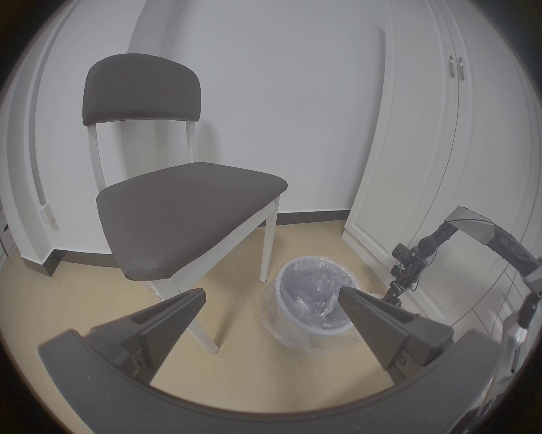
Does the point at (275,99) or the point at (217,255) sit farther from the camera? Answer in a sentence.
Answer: As for the point at (275,99) and the point at (217,255), the farther away is the point at (275,99).
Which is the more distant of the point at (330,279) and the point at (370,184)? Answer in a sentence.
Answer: Between the point at (330,279) and the point at (370,184), the one lying at greater depth is the point at (370,184).
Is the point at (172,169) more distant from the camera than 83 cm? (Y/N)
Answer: N
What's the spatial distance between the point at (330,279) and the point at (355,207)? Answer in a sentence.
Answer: Measured in 3D, the distance from the point at (330,279) to the point at (355,207) is 56.8 cm.
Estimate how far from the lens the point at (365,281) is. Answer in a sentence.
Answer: The distance between the lens and the point at (365,281) is 62.5 cm.
